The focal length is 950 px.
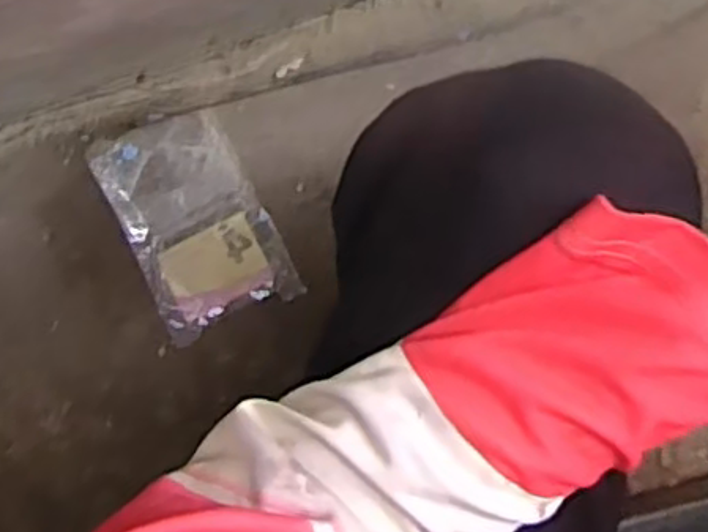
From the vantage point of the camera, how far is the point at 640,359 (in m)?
0.344

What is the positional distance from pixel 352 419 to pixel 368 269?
8.9cm

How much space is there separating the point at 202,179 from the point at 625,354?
18.45 inches

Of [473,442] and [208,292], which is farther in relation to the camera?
[208,292]

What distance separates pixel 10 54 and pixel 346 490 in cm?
25.2

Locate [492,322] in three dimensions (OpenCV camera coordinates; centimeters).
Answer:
(5.1, 2.0, 36.8)

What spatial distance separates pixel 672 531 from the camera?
0.750m

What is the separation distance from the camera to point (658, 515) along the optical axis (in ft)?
2.470

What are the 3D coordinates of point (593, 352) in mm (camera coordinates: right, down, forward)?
(83, 29, 349)

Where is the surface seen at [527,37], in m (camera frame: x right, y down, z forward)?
(0.130, -0.175, 0.727)

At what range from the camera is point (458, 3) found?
72.3cm

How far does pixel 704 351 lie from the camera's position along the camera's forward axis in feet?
1.109

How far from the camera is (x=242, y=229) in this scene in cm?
75.3

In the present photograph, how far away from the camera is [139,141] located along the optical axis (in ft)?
2.471

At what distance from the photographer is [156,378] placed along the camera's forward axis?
76.4 centimetres

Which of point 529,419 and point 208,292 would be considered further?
point 208,292

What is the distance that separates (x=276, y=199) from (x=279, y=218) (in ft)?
0.050

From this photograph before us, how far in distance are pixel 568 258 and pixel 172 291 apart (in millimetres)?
459

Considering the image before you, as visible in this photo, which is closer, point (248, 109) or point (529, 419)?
point (529, 419)

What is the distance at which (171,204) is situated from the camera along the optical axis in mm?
754

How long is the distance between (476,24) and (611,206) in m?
0.409
